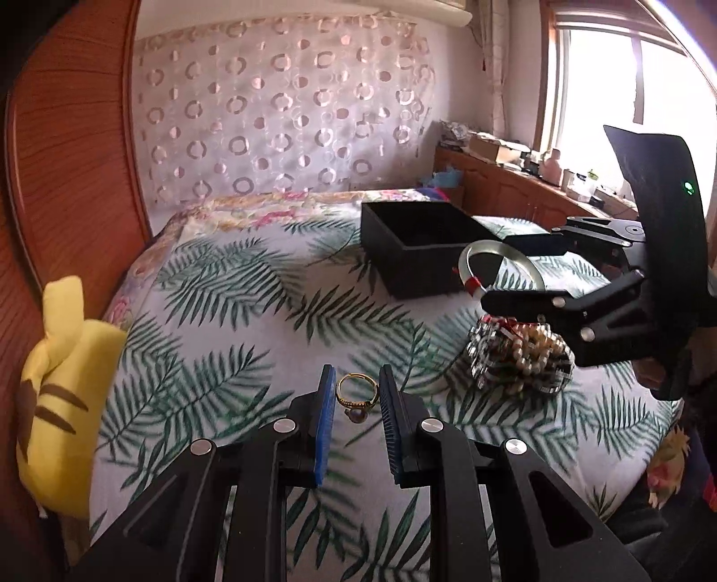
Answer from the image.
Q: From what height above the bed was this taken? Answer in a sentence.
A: The camera is at 164 mm.
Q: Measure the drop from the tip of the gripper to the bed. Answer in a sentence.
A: The tips are 54 mm up.
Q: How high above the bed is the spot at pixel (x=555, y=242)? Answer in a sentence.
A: It's 102 mm up.
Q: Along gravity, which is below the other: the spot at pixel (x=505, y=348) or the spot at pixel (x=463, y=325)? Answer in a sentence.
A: It's the spot at pixel (x=463, y=325).
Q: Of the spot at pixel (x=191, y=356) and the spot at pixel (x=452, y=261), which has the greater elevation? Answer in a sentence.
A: The spot at pixel (x=452, y=261) is higher.
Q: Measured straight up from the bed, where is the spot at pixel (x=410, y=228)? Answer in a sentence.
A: Its height is 24 mm.
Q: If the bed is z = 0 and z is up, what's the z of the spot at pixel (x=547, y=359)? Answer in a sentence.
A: Its height is 21 mm.
